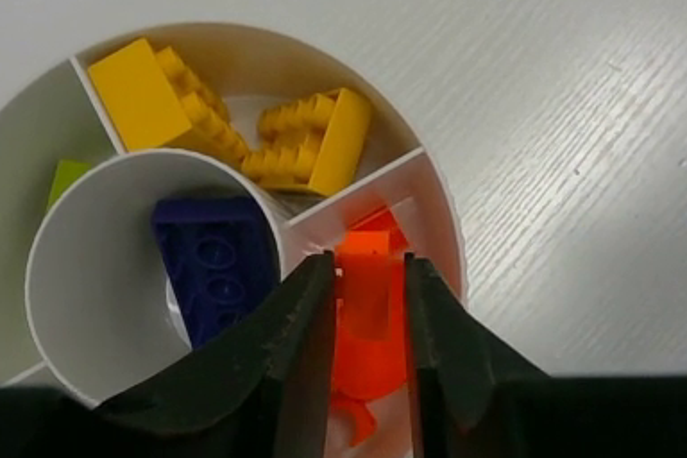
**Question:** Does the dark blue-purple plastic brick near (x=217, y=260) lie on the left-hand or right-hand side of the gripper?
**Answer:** left

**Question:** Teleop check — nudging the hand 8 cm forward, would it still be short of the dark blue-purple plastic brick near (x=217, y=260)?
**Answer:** nope

